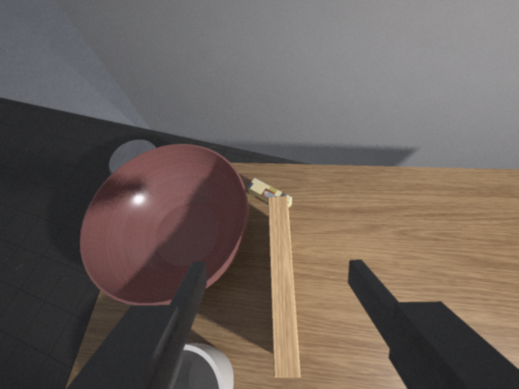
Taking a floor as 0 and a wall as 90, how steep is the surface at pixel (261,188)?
about 0°
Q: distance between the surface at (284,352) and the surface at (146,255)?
about 24cm
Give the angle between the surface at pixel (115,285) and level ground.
about 74°
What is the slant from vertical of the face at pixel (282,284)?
about 90°
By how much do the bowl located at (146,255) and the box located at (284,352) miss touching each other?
about 3cm
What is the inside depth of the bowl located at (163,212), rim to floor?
about 8cm
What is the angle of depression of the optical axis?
about 63°
